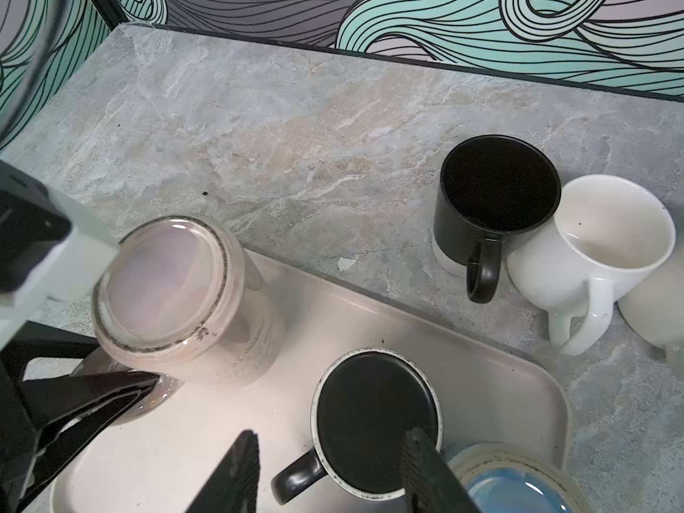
Q1. Identify the one closer to the camera: the pink mug seen at (183, 297) or the upside-down black mug seen at (374, 417).
1: the pink mug
2: the upside-down black mug
A1. 1

Q2. What is the depth value of the tray seen at (495, 377)?
1: 16.6 cm
2: 29.9 cm
A2. 2

Q3. The pink mug seen at (183, 297) to the upside-down black mug seen at (374, 417), how far?
1: 3.9 cm
2: 13.2 cm
3: 7.2 cm
A3. 2

Q4. Is the spot at pixel (289, 235) in excess of 80 cm from the lens?
1: No
2: Yes
A4. 1

Q5. The spot at pixel (472, 47) vs the spot at pixel (69, 481): is the first one farther from the camera?
1: Yes
2: No
A5. 1

